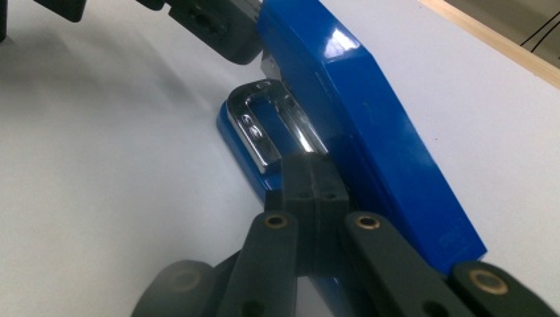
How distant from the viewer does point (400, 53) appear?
212 millimetres

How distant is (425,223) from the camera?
81mm

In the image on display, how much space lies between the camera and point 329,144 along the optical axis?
0.086m

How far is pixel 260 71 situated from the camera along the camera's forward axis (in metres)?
0.172

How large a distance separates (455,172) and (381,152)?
90 millimetres

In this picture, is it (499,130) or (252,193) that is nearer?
(252,193)

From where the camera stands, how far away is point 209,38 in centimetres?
11.9

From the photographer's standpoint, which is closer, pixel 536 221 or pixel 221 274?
pixel 221 274

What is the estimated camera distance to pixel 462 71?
0.691 feet

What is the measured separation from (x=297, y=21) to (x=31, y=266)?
12.0 centimetres

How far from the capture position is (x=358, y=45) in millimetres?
89

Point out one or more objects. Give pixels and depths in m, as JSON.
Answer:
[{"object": "blue stapler", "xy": [369, 112], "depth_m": 0.088}]

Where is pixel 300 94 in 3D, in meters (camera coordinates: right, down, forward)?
(0.007, -0.021, 0.094)

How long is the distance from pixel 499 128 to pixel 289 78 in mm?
156

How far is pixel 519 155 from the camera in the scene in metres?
0.166

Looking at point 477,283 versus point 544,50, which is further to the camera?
point 544,50

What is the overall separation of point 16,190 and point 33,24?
0.114 meters

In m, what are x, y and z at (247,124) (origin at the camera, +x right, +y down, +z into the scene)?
(-0.014, -0.014, 0.126)
